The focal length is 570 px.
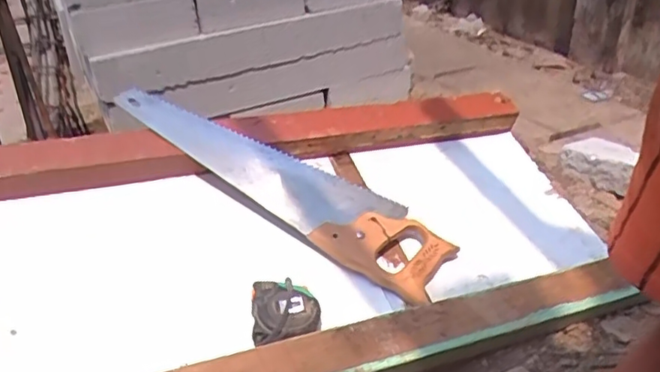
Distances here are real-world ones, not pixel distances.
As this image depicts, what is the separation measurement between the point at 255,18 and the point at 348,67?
210 millimetres

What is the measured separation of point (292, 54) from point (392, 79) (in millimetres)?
240

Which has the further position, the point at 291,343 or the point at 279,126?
the point at 279,126

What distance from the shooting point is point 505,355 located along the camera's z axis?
65.7cm

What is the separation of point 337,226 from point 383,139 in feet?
0.643

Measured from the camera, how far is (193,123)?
30.77 inches

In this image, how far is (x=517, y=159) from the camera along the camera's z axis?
2.959 feet

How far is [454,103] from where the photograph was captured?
88.4cm

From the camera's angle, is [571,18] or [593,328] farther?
[571,18]

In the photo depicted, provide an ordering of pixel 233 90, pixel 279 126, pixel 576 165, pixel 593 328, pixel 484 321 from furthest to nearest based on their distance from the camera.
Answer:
pixel 576 165 > pixel 233 90 > pixel 279 126 > pixel 593 328 > pixel 484 321

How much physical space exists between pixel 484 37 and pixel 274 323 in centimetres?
221.4

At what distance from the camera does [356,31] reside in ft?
3.721

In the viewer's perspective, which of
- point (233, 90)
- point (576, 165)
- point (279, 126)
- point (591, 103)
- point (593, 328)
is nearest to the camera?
point (593, 328)

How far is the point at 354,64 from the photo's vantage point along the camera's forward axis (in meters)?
1.156

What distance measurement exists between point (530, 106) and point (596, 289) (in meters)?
1.071

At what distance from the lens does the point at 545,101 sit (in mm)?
1710

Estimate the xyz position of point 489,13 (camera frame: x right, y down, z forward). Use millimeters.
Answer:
(737, -795, 2645)

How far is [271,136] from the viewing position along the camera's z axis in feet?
2.558

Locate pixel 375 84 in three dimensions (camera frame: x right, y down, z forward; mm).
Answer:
(95, -213, 1199)

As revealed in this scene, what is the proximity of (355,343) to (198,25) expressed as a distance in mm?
707

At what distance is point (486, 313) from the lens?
2.099 ft

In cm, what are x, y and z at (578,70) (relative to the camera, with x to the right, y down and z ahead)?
(90.1, -41.7, 207.5)

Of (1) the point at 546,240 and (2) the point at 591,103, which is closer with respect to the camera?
(1) the point at 546,240
